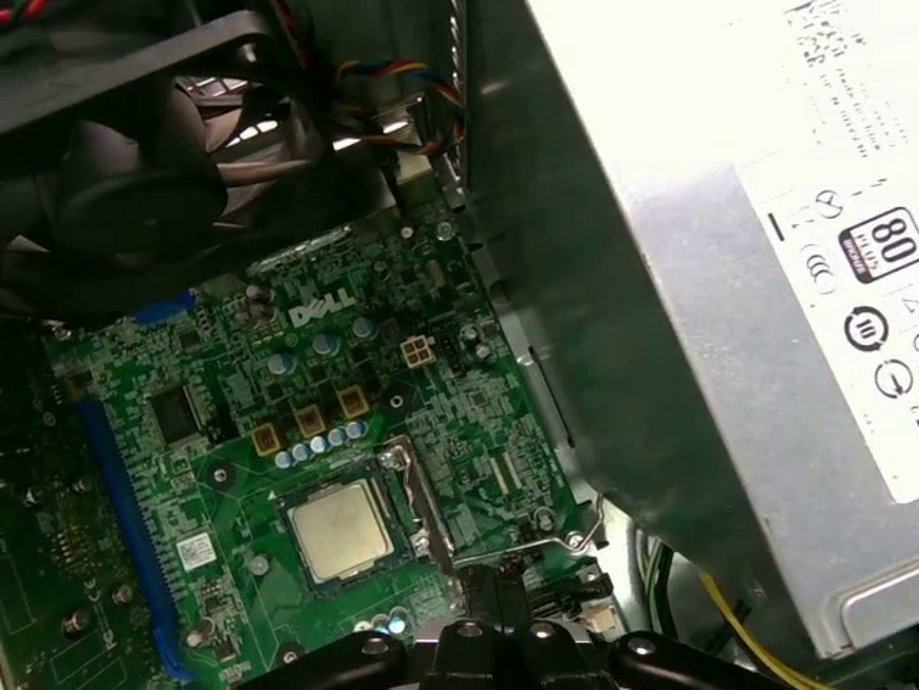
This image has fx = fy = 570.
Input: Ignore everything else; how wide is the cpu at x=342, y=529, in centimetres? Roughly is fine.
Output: 3 centimetres
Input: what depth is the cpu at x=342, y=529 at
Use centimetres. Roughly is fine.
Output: 21 centimetres
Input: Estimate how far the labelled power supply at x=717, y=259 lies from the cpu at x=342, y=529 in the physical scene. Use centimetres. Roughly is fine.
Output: 17 centimetres
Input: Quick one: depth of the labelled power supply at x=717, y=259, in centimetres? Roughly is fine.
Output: 9 centimetres
